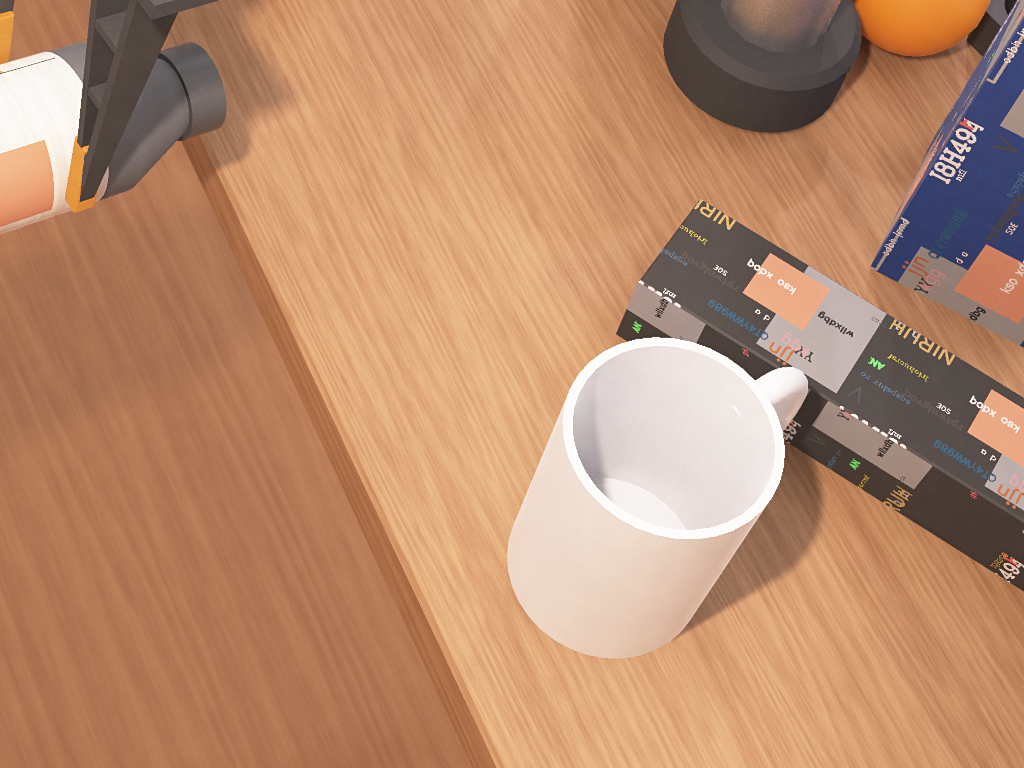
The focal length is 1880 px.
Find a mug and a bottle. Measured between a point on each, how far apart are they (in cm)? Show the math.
Mug: at (663, 470), depth ≈ 65.6 cm
Bottle: at (53, 125), depth ≈ 57.0 cm
Gap in the image plane ≈ 22.0 cm
Depth gap = 65.6 - 57.0 = 8.6 cm
Straight-line distance = sqrt(gap in the image plane^2 + depth gap^2) = sqrt(22.0^2 + 8.6^2) = 23.6 cm
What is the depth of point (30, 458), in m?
1.443
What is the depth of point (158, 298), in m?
1.533
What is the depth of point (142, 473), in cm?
145.3
